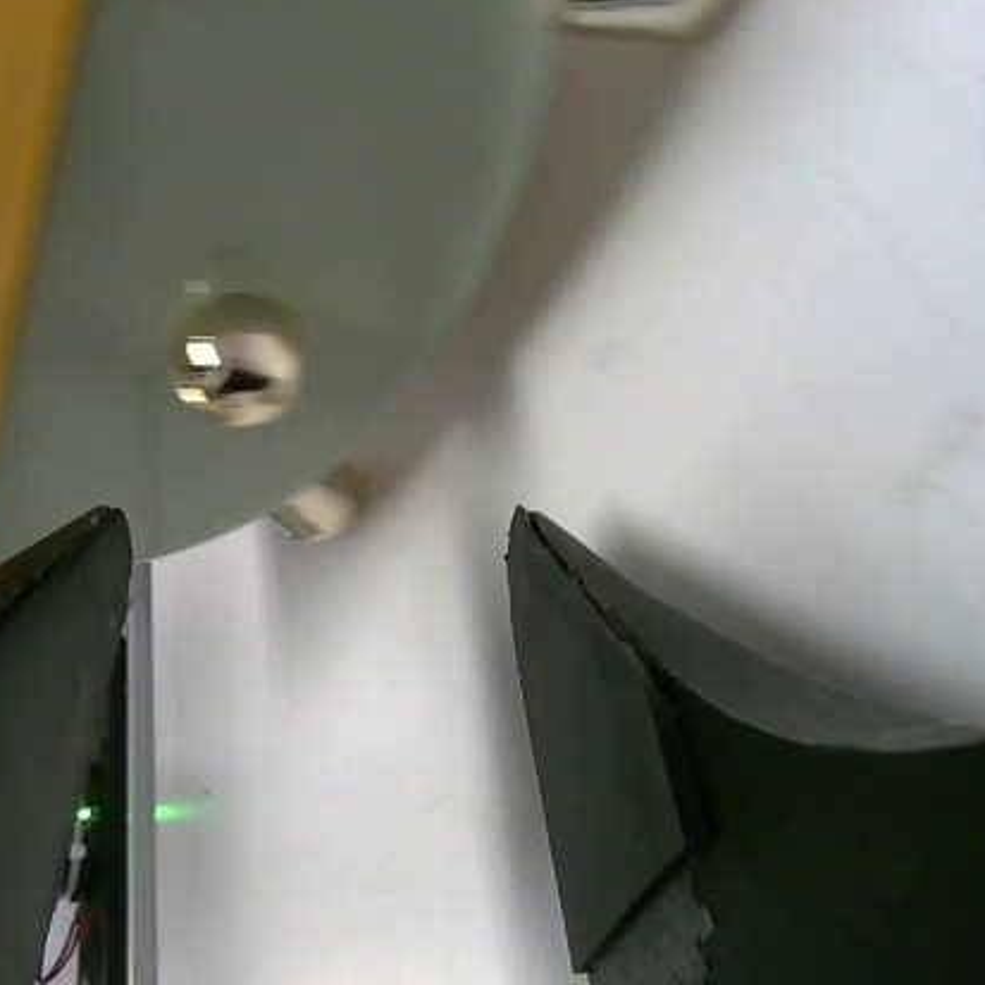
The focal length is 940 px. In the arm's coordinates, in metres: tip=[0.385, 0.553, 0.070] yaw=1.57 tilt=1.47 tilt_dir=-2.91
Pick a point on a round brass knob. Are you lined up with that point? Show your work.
Round brass knob: at (239, 363)
Spot straight below the gripper: (551, 565)
Gap right in the picture ~ -0.003 m
Gap up in the picture ~ 0.028 m
Picture right, in the arm's axes = (cos(yaw), sin(yaw)) = (cos(1.57), sin(1.57)) = (0.001, 1.000)
Picture up, in the arm's axes = (-sin(yaw), cos(yaw)) = (-1.000, 0.001)
Move = gap right * picture right + gap up * picture up = -0.003 * (0.001, 1.000) + 0.028 * (-1.000, 0.001) = (-0.028, -0.003) m
Goal = tip + move = (0.385, 0.553) + (-0.028, -0.003) = (0.357, 0.550) m
Distance to move = sqrt((-0.028)**2 + (-0.003)**2) = 0.028 m
Lined up (within 0.02 m)? 0.028 >= 0.02, so no
